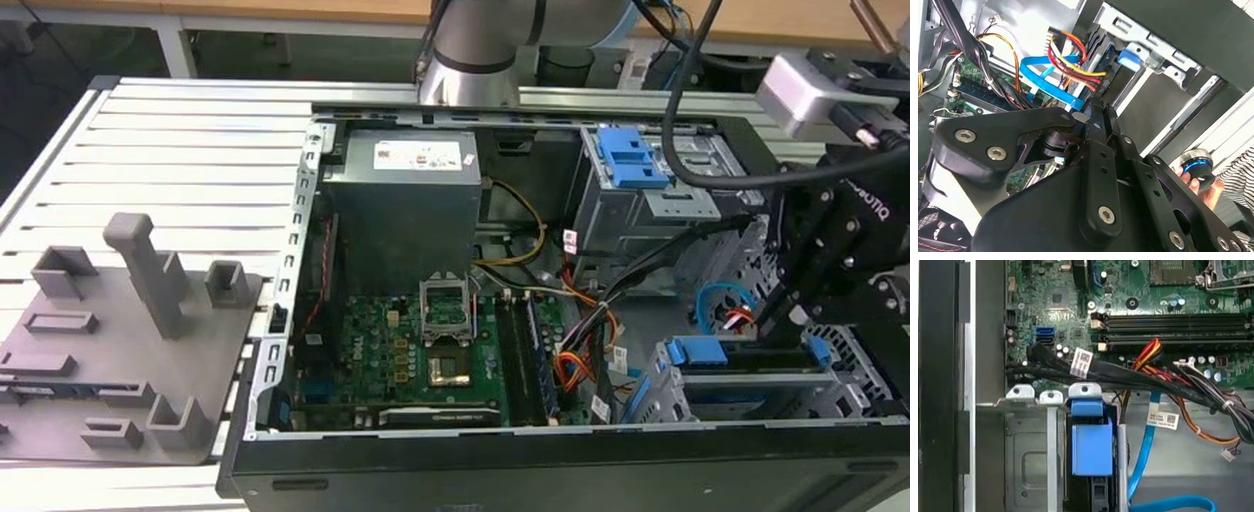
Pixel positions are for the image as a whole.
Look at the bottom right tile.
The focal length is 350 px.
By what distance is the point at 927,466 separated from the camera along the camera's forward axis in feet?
0.532

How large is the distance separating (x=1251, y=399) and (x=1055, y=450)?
0.740 ft

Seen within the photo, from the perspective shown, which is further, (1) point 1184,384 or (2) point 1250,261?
(2) point 1250,261

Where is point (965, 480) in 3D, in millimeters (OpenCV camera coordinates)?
(-60, 47, 168)

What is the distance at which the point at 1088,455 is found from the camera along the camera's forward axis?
7.02 inches

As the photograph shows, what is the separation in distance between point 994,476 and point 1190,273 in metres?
0.256

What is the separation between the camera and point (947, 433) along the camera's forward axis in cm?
16.4

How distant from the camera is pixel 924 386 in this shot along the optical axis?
0.166 metres

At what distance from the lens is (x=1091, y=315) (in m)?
0.312

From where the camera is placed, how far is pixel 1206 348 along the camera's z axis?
0.312 metres

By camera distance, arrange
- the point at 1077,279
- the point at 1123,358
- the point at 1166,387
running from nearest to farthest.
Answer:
the point at 1166,387 < the point at 1077,279 < the point at 1123,358

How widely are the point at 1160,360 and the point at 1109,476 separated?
13.0cm

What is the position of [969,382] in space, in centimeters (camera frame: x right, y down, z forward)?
(-5.9, -0.1, 17.3)

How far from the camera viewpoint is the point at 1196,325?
0.318 meters

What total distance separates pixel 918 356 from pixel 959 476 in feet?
0.206

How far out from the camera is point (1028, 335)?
327 mm
